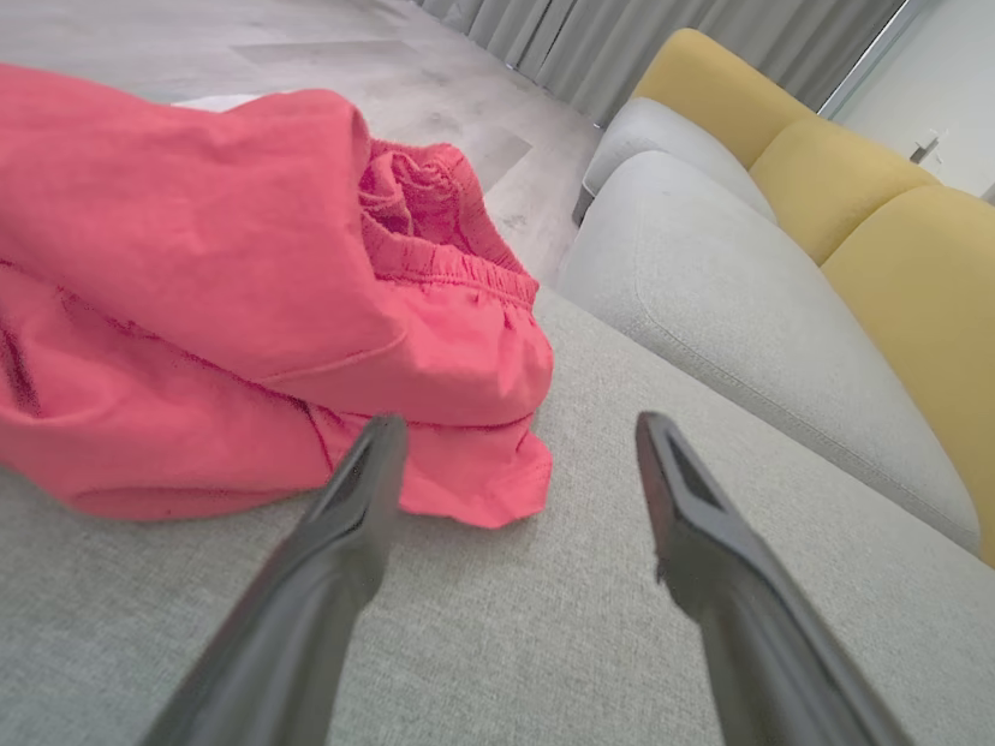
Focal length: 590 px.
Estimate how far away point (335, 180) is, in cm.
16.7
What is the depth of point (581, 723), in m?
0.190
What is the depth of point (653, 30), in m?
3.154
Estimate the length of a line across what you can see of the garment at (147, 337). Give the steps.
Real span ~ 11.8 cm
Edge pixels: (132, 519), (167, 106)
Span in pixels = sqrt((167 - 132)**2 + (519 - 106)**2) = 414 px
